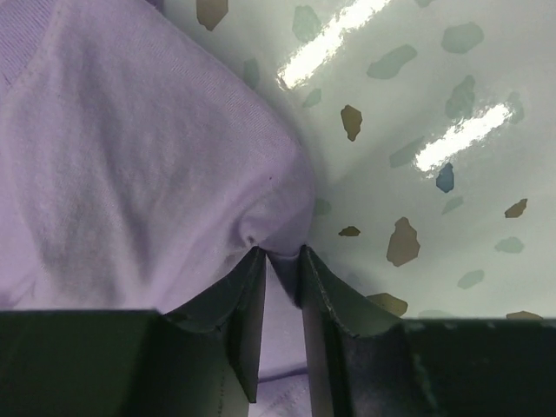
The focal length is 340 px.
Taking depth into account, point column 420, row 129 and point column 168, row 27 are 9.6 cm apart.
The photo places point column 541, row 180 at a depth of 11.9 cm.
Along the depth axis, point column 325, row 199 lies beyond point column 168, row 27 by 2.3 cm.
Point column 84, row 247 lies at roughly 15.1 cm from the camera.
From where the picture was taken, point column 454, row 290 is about 14.4 cm away.
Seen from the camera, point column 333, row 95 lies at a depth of 12.5 cm.
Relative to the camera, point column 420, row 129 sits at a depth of 12.2 cm.
